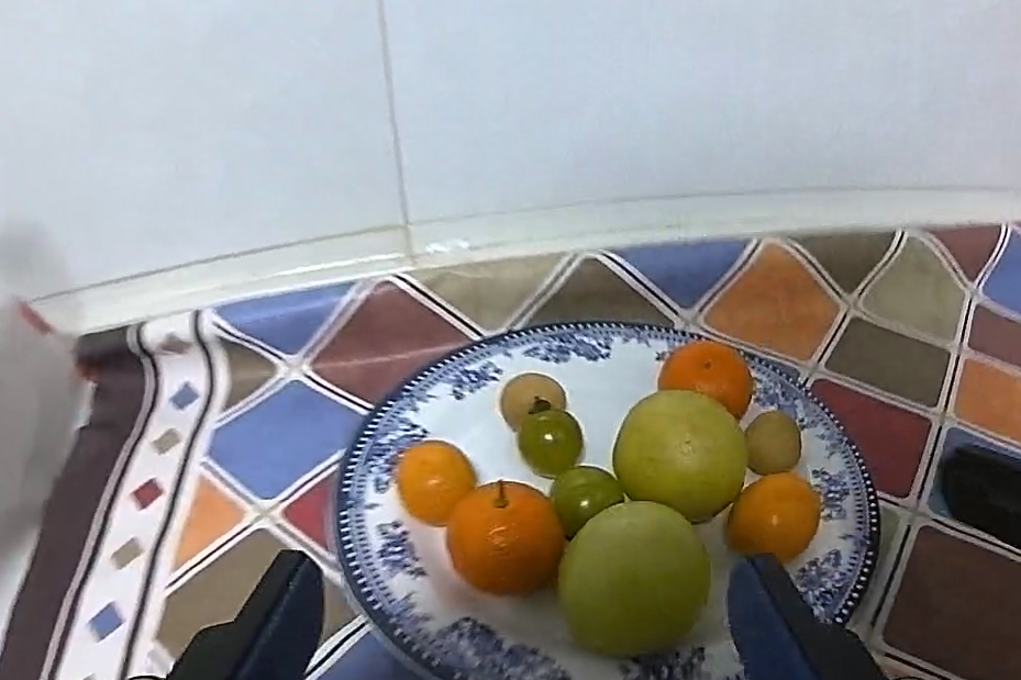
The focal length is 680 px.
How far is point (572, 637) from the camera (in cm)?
21.4
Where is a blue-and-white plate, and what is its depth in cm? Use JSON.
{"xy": [506, 653], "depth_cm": 20.6}
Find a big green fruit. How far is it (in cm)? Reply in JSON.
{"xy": [633, 578], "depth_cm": 19.4}
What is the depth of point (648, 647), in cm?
19.7
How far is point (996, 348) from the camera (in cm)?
34.7
